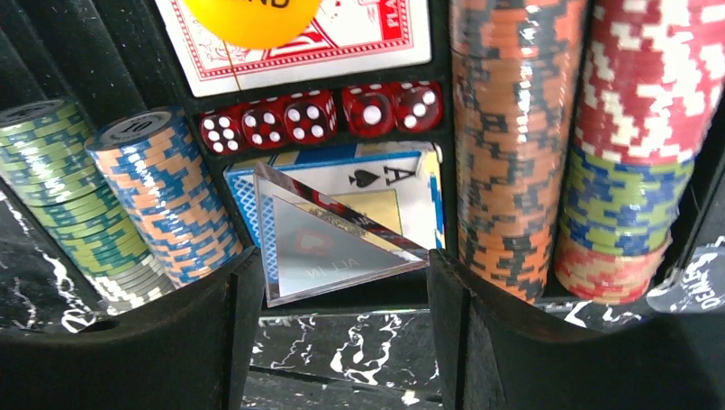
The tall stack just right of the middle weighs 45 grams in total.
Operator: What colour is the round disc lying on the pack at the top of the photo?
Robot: Yellow
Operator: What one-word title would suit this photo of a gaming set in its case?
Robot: Poker
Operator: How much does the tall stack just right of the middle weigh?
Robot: It weighs 45 grams in total.
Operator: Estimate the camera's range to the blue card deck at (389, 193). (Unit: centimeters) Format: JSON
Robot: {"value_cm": 16.5}
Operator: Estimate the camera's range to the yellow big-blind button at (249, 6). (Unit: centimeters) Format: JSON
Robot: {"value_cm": 12.7}
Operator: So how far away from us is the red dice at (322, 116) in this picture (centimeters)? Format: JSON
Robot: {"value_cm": 14.8}
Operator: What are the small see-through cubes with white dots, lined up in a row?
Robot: Five dice
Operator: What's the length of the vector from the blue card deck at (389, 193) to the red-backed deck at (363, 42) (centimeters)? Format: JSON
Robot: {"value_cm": 6.0}
